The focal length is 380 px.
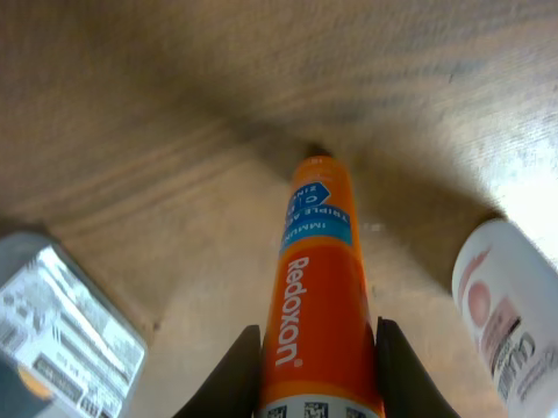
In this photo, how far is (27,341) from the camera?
0.173m

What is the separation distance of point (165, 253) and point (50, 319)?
0.062 m

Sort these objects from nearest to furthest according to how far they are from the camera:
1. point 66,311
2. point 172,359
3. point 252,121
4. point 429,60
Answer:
point 429,60 < point 252,121 < point 66,311 < point 172,359

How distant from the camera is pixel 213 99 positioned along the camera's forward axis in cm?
17.1

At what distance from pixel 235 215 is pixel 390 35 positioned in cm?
11.2

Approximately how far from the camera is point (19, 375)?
0.163 m

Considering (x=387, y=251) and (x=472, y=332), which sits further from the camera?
(x=387, y=251)

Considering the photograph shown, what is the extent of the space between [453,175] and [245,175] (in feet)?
0.333

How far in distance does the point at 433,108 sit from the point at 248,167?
90 millimetres

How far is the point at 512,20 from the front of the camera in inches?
5.63

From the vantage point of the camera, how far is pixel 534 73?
15.2 centimetres

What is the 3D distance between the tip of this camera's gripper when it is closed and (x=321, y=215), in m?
0.040

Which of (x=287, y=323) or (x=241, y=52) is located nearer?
(x=287, y=323)

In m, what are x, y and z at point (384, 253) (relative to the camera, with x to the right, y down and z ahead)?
(0.058, 0.025, 0.204)

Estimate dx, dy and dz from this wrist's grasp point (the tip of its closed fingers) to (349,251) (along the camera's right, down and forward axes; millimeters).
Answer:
(15, -23, 10)

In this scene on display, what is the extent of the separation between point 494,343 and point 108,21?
212 millimetres

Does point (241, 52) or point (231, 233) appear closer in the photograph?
point (241, 52)

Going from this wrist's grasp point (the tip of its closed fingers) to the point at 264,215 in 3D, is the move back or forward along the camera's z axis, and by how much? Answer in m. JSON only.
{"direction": "forward", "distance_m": 0.104}

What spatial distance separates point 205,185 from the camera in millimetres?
194

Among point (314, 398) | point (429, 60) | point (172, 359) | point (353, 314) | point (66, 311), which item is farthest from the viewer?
point (172, 359)

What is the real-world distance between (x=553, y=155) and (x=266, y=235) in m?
0.145

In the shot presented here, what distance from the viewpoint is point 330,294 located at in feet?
0.287

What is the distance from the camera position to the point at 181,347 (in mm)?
257

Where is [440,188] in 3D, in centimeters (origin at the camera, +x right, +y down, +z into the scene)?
(8.0, -1.0, 18.2)

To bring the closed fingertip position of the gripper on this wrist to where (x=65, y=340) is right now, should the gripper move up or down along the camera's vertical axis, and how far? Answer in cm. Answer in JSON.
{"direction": "down", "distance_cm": 3.0}

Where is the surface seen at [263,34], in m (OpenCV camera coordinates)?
(-0.006, -0.072, 0.156)

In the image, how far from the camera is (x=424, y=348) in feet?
0.783
